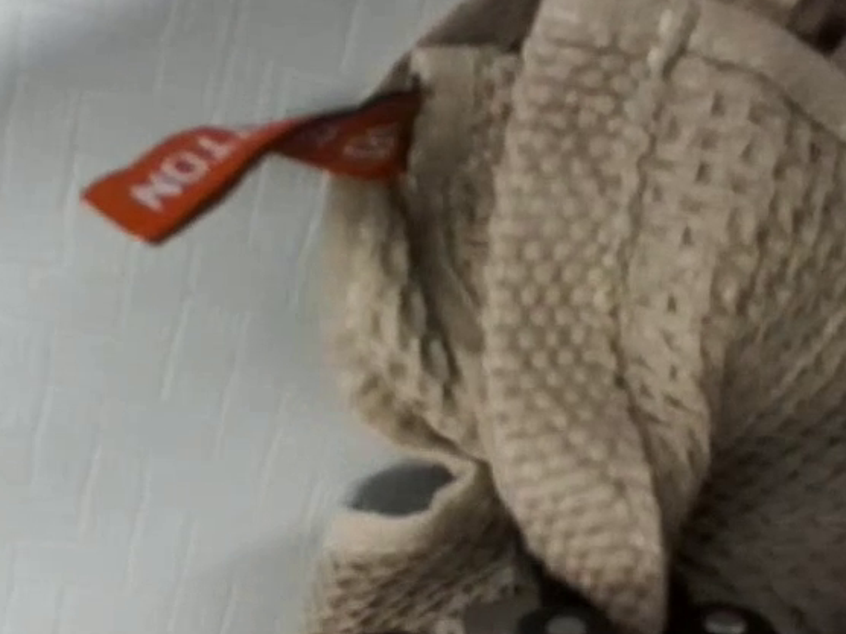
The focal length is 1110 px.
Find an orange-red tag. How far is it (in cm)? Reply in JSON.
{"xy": [151, 196], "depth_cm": 14.2}
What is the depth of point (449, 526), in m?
0.15
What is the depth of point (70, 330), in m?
0.15
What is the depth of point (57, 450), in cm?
15.7
